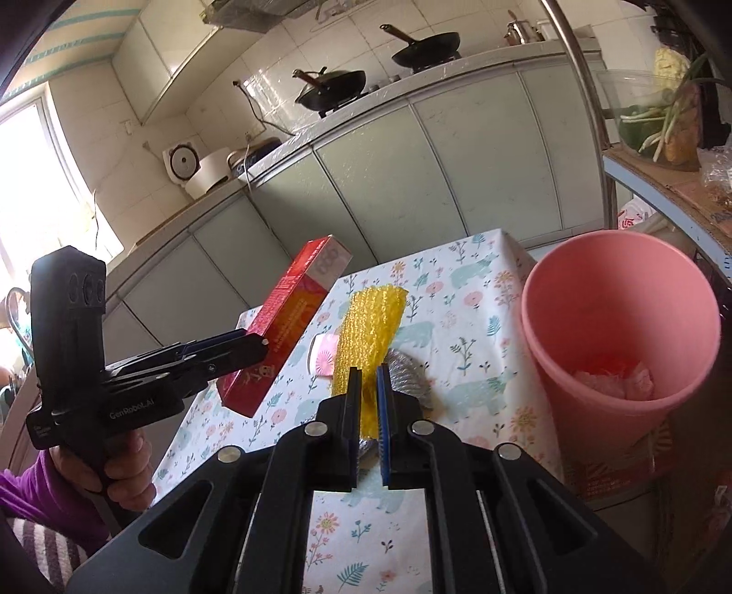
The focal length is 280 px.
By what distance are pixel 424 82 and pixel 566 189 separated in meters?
0.63

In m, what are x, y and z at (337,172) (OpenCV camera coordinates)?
(-0.112, -0.488, 0.975)

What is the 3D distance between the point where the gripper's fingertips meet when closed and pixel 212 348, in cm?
9.5

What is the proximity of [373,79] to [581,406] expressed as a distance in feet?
5.15

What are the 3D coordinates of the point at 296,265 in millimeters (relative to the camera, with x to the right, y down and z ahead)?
(-52, -27, 202)

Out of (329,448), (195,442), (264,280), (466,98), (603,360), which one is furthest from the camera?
(264,280)

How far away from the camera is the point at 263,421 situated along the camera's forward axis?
30.8 cm

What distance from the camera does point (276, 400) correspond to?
1.081 ft

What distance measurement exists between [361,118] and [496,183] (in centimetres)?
52.6

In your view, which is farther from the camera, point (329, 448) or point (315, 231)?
point (315, 231)

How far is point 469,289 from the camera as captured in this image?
311 mm

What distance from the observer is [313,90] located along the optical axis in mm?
888

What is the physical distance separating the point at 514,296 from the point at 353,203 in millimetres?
898

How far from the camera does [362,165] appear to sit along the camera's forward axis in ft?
3.08

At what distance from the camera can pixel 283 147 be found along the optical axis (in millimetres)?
931

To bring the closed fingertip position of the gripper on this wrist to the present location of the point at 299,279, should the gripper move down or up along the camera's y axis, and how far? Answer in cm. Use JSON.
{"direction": "up", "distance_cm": 5.2}

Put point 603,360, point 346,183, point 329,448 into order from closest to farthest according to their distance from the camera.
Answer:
point 329,448 → point 603,360 → point 346,183

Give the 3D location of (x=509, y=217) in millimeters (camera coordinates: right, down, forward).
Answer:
(540, -321, 936)

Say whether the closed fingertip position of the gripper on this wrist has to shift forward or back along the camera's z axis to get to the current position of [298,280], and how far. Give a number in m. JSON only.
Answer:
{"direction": "forward", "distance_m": 0.055}

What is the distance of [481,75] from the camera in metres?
0.62

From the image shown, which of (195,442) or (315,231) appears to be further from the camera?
(315,231)

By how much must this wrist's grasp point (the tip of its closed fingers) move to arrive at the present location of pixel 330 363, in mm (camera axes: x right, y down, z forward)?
(-41, 29, 167)

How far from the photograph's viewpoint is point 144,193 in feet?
3.59

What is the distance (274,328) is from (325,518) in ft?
0.53

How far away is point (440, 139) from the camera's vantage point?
81.5 centimetres

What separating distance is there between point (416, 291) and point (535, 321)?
162 millimetres

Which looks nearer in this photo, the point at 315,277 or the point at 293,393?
the point at 315,277
